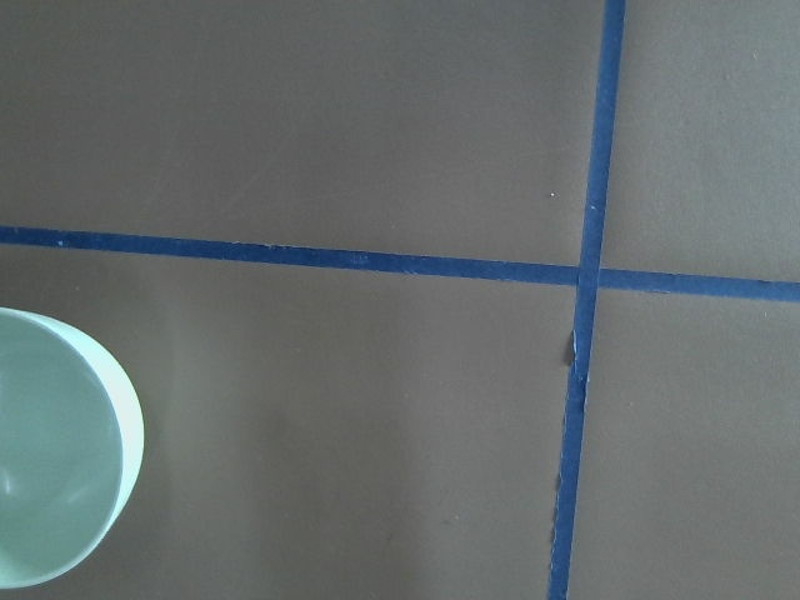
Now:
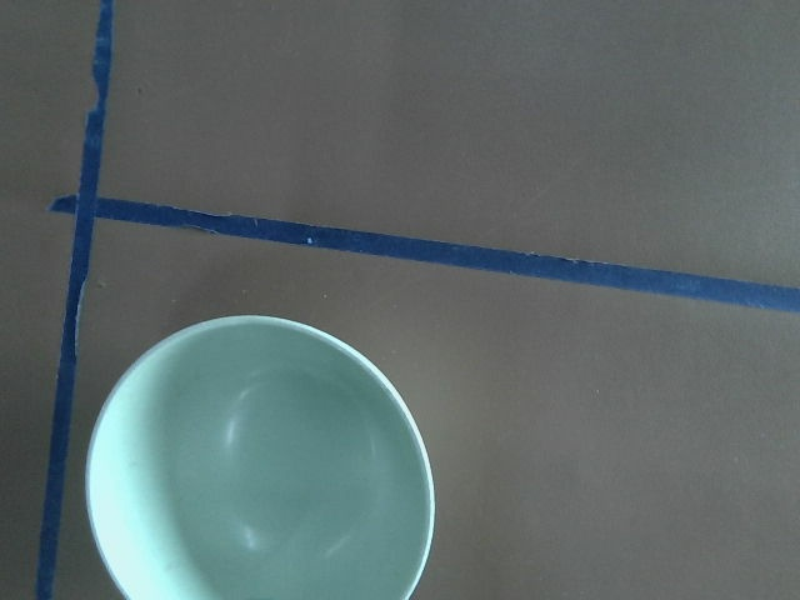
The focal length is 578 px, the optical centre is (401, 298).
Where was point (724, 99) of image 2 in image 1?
[374, 109]
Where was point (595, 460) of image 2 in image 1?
[301, 406]
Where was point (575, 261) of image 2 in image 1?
[271, 246]
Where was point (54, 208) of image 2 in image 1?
out of view
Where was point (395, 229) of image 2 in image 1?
[128, 229]
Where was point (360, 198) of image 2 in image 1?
[98, 205]
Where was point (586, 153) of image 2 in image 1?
[273, 158]
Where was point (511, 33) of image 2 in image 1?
[207, 64]
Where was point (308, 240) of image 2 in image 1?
[59, 243]
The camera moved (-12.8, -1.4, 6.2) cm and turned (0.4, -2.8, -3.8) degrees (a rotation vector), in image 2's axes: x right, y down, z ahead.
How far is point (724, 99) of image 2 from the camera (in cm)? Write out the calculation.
In image 1: (374, 109)
Lens distortion: small
Corrected for the turn = (374, 109) rotated by (-0.4, 2.8, 3.8) degrees = (415, 113)
Parallax in x = 415 - 724 = -309 px
Pixels from centre = 415 - 401 = 14 px
Depth = (focal length * move right - pixels from centre * move ahead) / parallax = (578 * (-12.8) - 14 * 6.2) / (-309) = (-7398.4 - 86.8) / (-309) = -7485.2 / (-309) = 24.2 cm
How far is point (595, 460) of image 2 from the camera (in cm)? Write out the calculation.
In image 1: (301, 406)
Lens distortion: small
Corrected for the turn = (301, 406) rotated by (-0.4, 2.8, 3.8) degrees = (323, 403)
Parallax in x = 323 - 595 = -272 px
Pixels from centre = 323 - 401 = -78 px
Depth = (focal length * move right - pixels from centre * move ahead) / parallax = (578 * (-12.8) - (-78) * 6.2) / (-272) = (-7398.4 - (-483.6)) / (-272) = -6914.8 / (-272) = 25.4 cm
